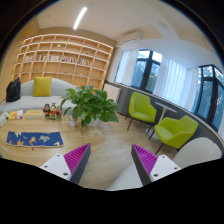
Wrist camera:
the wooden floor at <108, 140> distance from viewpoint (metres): 1.38
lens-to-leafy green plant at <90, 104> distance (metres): 0.56
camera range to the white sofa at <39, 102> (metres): 0.92
